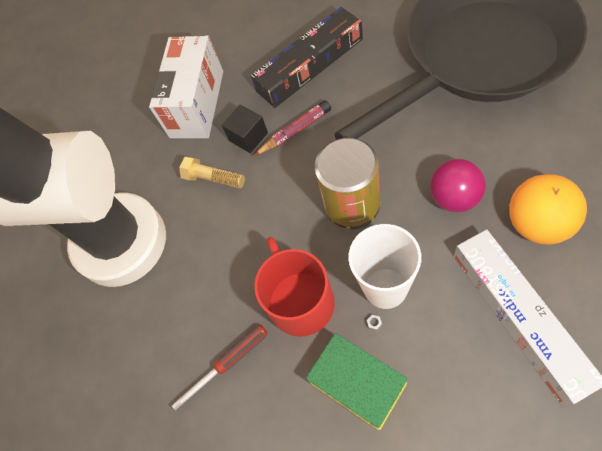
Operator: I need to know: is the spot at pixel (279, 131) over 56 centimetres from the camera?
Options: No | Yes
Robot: Yes
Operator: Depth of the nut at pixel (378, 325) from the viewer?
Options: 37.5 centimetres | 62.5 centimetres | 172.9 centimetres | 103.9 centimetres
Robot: 62.5 centimetres
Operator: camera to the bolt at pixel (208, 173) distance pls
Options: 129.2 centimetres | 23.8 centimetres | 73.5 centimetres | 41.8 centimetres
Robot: 73.5 centimetres
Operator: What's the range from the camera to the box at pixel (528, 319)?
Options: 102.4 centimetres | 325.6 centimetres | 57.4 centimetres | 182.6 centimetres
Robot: 57.4 centimetres
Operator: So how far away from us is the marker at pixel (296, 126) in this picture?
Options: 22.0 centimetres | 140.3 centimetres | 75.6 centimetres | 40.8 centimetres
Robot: 75.6 centimetres
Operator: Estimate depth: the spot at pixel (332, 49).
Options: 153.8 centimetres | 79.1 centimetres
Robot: 79.1 centimetres
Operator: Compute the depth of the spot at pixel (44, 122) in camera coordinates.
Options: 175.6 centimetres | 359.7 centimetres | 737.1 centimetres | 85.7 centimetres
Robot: 85.7 centimetres
